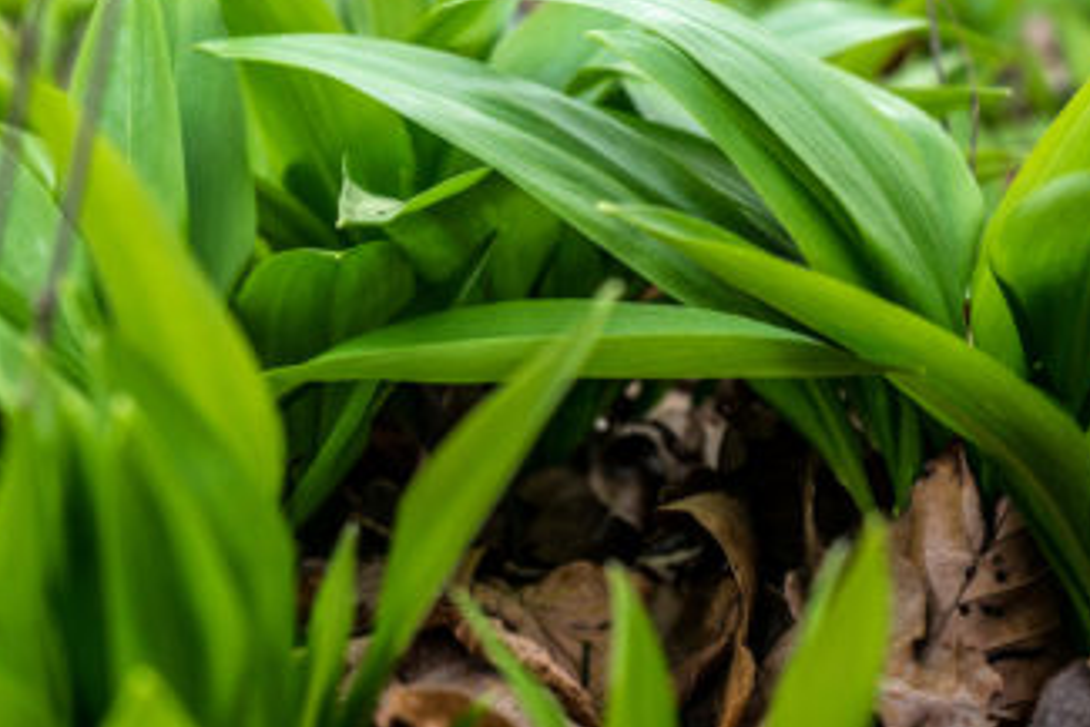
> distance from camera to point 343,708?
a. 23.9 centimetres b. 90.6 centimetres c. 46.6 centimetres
c
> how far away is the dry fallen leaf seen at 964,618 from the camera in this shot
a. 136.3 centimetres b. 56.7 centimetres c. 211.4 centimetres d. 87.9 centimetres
b
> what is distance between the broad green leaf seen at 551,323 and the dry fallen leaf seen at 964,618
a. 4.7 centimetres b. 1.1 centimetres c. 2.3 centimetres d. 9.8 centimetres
d
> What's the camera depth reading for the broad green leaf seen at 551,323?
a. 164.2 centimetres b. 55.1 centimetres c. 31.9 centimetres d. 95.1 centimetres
b
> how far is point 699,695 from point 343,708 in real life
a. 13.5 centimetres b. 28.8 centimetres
a
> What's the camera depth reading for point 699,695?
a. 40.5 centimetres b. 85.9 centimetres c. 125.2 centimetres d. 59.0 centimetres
d
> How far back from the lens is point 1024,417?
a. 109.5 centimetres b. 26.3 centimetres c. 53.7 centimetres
c
